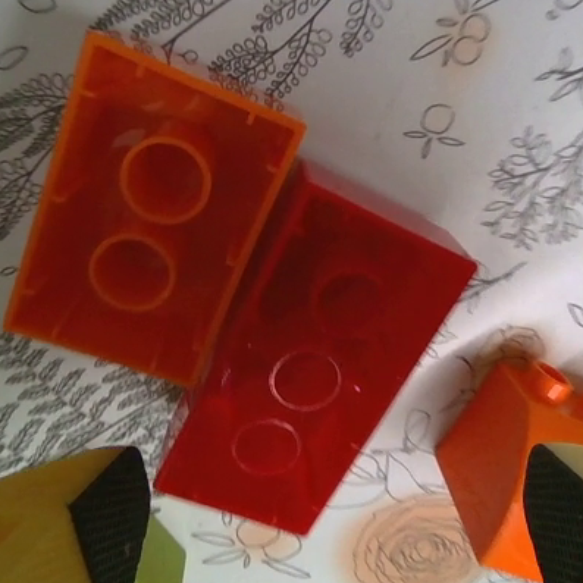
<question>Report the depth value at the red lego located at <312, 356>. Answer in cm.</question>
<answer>approximately 9.8cm</answer>
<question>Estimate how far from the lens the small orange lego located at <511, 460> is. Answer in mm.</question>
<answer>approximately 109mm</answer>
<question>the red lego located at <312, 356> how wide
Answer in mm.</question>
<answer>approximately 33mm</answer>
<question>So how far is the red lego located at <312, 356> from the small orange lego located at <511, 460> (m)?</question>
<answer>approximately 0.045m</answer>
